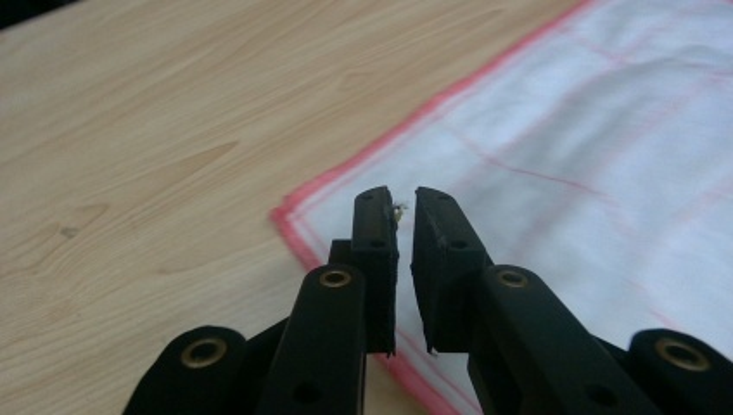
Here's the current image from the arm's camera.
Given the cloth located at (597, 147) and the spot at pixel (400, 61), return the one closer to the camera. the cloth located at (597, 147)
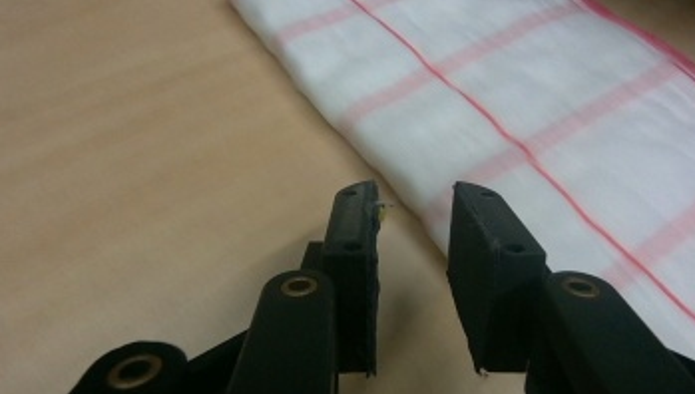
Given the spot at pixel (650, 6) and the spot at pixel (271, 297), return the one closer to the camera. the spot at pixel (271, 297)
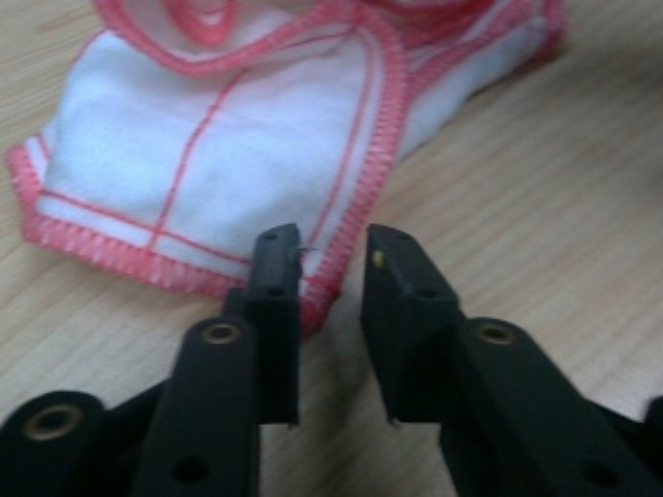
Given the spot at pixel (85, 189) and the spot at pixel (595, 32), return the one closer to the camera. the spot at pixel (85, 189)
